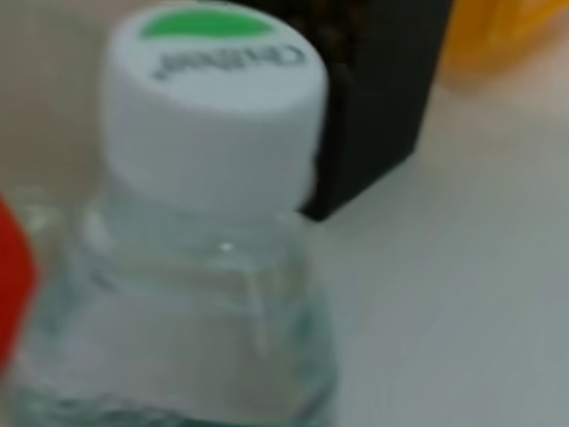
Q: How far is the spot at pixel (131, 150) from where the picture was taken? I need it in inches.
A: 6.3 in.
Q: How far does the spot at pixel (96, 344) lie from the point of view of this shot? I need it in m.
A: 0.178 m.
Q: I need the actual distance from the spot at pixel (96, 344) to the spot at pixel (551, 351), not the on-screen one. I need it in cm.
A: 24.4 cm.
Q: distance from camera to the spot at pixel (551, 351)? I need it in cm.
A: 38.9 cm.
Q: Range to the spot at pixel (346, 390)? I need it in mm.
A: 359 mm.
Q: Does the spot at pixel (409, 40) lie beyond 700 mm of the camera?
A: No.
